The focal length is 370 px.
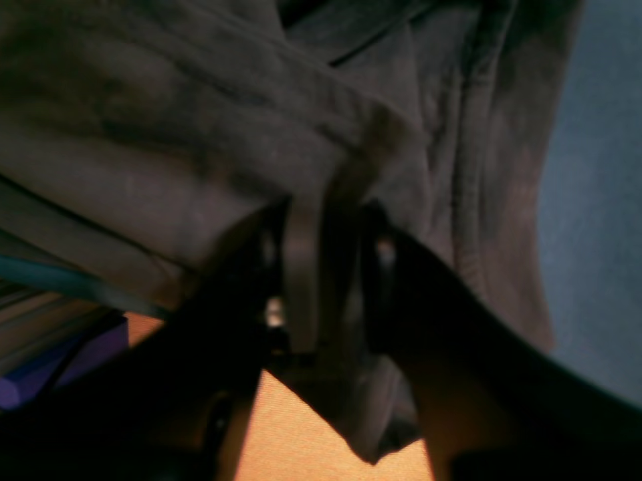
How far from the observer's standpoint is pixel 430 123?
0.123 m

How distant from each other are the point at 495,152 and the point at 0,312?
384mm

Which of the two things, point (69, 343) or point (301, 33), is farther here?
point (69, 343)

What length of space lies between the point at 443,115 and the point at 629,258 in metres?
0.082

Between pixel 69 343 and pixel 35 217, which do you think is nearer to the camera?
pixel 35 217

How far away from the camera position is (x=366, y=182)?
0.366 ft

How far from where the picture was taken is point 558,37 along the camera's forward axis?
0.351 ft

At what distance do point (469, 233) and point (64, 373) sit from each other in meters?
0.390

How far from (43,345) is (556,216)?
16.07 inches

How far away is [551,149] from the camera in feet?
0.393

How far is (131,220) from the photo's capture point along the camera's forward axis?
0.404 feet

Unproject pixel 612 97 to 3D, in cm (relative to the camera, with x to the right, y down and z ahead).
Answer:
(9.3, -4.6, 11.3)

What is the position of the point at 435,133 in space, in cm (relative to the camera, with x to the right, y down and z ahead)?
(3.9, -3.6, 12.4)

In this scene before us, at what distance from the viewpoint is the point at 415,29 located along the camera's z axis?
4.63 inches

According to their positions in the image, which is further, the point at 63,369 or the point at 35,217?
the point at 63,369

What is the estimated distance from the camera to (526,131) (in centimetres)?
11.8

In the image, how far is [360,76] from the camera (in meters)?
0.115

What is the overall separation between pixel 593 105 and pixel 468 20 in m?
0.049

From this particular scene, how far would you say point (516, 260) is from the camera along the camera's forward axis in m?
0.130

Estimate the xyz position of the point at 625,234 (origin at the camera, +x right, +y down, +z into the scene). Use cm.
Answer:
(10.5, -0.2, 12.1)

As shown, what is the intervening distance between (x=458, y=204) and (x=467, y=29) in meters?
0.057
